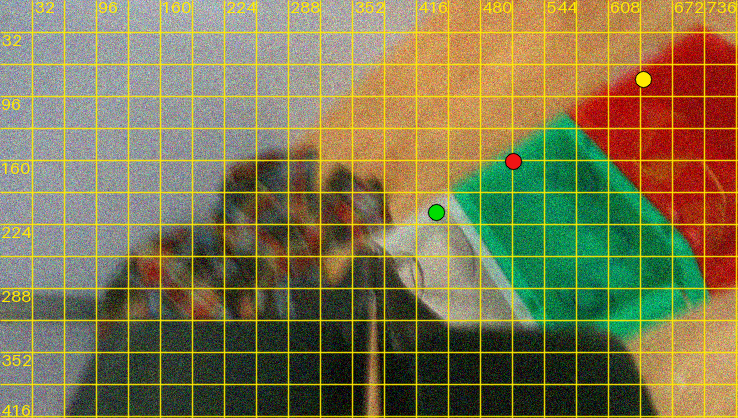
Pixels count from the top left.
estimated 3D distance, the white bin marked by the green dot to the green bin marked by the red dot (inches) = 3.3
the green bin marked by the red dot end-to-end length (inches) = 7.1
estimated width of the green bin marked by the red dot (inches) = 4.7
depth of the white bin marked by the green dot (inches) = 14.1
